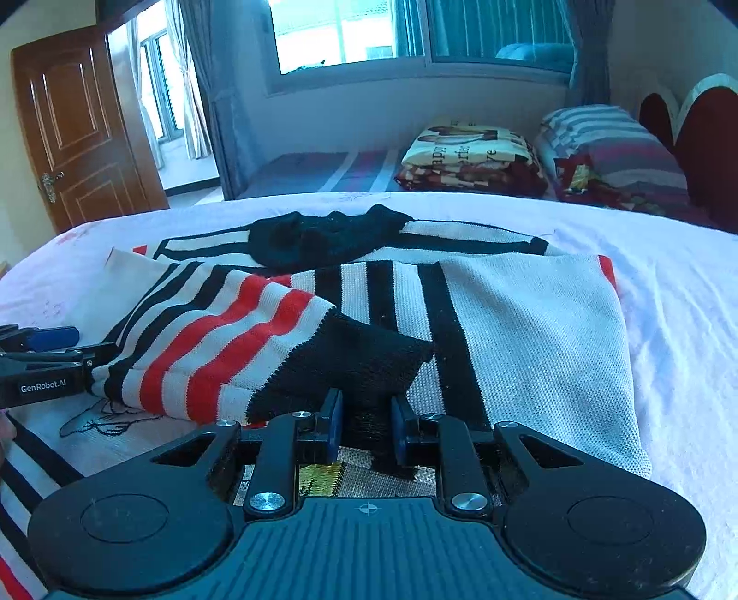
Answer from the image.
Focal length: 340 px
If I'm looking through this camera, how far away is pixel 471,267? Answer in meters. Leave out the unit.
0.22

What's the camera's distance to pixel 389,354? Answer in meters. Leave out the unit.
0.18

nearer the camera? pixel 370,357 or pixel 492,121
pixel 370,357

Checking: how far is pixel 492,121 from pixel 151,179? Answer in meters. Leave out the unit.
2.23

